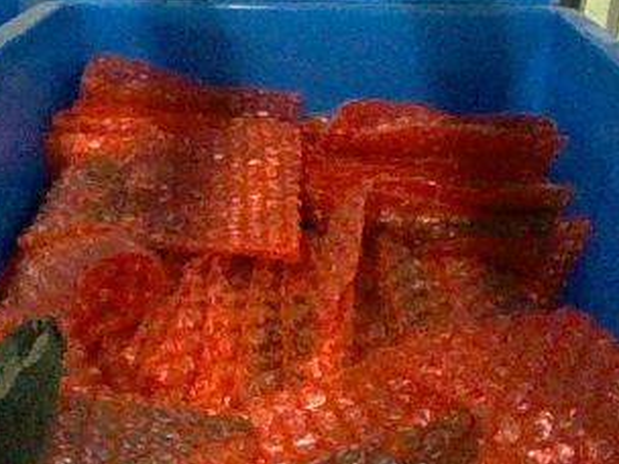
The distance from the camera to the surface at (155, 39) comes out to 53.8 cm.
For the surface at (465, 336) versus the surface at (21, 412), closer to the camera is the surface at (21, 412).
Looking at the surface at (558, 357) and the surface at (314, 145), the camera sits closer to the surface at (558, 357).
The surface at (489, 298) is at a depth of 42.1 cm.
